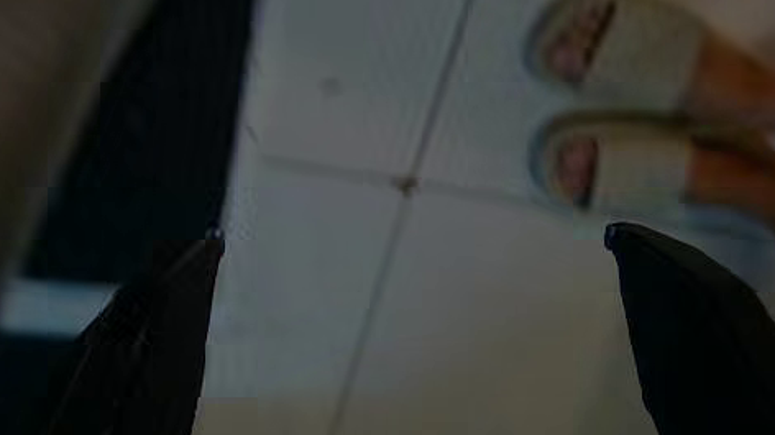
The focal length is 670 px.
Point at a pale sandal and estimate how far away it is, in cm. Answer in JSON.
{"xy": [646, 58], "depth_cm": 66.1}
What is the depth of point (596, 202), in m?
0.711
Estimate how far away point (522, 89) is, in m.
0.699
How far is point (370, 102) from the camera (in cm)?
66.5
